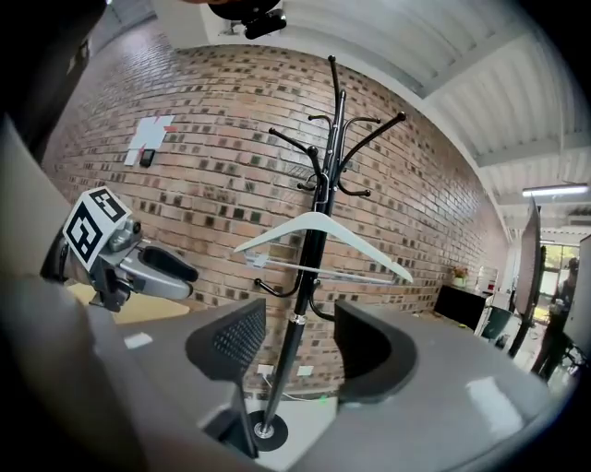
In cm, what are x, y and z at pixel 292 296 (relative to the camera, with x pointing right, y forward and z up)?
(-3.0, 61.3, -29.1)

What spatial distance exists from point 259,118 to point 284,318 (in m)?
0.97

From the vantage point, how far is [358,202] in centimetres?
64.5

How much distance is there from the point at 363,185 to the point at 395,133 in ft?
1.64

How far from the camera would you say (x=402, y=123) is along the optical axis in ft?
2.25

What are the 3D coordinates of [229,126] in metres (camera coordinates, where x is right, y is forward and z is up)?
(-0.324, 0.524, 0.501)

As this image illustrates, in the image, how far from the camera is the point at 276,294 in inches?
14.49

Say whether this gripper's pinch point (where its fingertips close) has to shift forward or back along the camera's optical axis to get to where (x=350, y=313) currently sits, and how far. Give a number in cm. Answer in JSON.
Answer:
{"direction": "back", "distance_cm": 4.1}

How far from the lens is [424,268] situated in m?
0.76

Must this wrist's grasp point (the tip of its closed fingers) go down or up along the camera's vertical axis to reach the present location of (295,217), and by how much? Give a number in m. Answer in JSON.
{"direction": "up", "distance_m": 0.123}

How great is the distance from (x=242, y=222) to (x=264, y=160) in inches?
11.23

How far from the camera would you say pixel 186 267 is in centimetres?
18.4

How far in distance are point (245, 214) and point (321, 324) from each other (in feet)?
2.14

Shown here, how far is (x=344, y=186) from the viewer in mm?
630

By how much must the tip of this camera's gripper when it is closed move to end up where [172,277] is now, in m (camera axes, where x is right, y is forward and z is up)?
(-0.159, 0.036, -0.006)

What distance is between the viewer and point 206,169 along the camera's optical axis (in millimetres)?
521

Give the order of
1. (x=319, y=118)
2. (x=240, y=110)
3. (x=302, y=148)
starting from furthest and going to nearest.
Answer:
(x=240, y=110)
(x=319, y=118)
(x=302, y=148)

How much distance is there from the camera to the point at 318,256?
346 mm

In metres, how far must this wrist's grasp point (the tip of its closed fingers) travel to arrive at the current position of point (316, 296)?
0.59

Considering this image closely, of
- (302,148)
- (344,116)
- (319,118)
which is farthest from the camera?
(344,116)

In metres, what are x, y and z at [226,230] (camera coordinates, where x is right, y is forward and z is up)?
(-0.303, 0.553, 0.014)

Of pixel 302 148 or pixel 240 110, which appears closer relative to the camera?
pixel 302 148

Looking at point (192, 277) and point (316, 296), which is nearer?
point (192, 277)

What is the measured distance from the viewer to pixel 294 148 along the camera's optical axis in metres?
0.58

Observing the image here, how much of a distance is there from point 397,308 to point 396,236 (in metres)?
0.48

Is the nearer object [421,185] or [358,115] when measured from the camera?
[358,115]

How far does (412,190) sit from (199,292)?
4.225 feet
